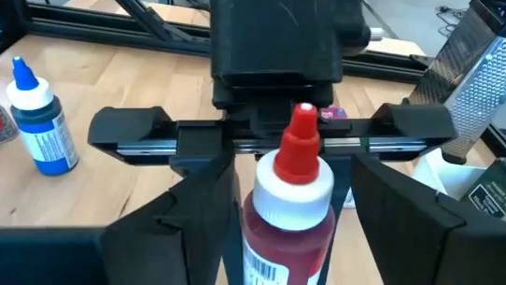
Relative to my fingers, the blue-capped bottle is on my left.
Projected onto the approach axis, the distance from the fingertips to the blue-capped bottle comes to 5 inches.
